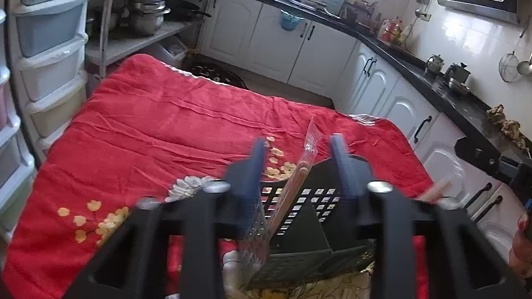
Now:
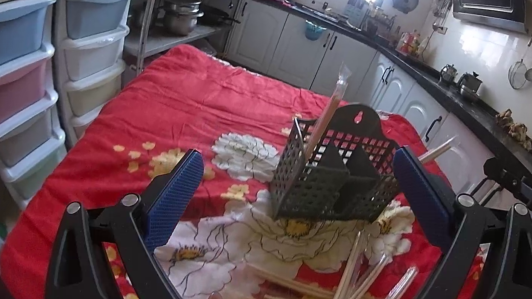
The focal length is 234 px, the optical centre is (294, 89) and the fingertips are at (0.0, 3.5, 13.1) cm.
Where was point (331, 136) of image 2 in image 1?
[307, 194]
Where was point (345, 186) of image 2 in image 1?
[327, 257]
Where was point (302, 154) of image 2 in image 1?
[266, 232]
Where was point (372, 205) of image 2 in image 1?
[361, 257]
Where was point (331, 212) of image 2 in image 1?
[313, 274]
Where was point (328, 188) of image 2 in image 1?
[306, 264]
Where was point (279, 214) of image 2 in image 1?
[250, 284]
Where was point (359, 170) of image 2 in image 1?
[344, 238]
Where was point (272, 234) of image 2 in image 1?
out of view
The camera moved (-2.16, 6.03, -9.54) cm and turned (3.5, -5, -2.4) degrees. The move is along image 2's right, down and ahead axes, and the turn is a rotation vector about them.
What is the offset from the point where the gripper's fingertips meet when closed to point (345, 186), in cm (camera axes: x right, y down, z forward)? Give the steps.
Match in image 1: (327, 257)
Lens distortion: too large to triangulate
Depth by eye ≈ 26.6 cm
Right of the camera ≈ 6.2 cm
Down from the camera ≈ 12.0 cm
From the fingertips = (right, down, depth) − fingertips = (6.2, 12.0, 26.6) − (0.0, 3.5, 13.1) = (6.2, 8.5, 13.5) cm
Between the fingers? no
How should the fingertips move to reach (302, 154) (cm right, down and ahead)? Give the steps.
Match in image 1: (266, 232)
Lens distortion: too large to triangulate
Depth by eye ≈ 24.1 cm
Right of the camera ≈ 0.8 cm
Down from the camera ≈ 6.9 cm
From the fingertips = (right, down, depth) − fingertips = (0.8, 6.9, 24.1) − (0.0, 3.5, 13.1) = (0.8, 3.4, 11.0) cm
Between the fingers? no
